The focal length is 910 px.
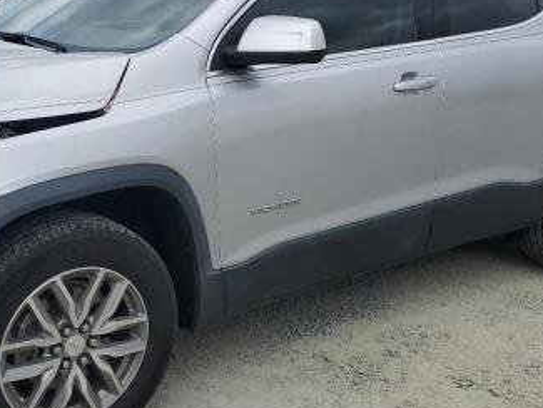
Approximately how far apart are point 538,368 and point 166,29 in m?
2.06

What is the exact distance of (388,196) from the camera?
12.6 feet

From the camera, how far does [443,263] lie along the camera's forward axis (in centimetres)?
507

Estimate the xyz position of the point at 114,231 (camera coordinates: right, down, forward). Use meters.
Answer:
(-0.51, 0.09, 2.90)

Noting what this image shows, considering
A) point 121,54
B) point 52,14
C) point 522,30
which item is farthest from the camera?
point 522,30

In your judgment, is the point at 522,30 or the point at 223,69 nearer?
the point at 223,69

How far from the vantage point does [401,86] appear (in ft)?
12.3

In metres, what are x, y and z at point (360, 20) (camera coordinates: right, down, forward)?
(0.36, -0.74, 3.71)

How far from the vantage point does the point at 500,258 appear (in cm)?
518

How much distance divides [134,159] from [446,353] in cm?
177

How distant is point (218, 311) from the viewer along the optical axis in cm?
331

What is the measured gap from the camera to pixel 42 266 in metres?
2.72

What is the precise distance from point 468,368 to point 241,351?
36.4 inches

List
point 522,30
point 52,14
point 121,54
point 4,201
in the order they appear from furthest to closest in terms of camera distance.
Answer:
1. point 522,30
2. point 52,14
3. point 121,54
4. point 4,201

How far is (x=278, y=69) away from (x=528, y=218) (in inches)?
71.6

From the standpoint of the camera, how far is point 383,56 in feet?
12.3

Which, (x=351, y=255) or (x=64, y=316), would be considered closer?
(x=64, y=316)

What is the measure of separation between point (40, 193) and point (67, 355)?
21.8 inches

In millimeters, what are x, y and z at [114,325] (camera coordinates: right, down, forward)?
(-516, 399, 2961)

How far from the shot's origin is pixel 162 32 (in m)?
3.23

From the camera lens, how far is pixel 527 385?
3.73 meters

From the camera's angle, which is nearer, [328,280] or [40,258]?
[40,258]

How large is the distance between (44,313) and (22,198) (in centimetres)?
39
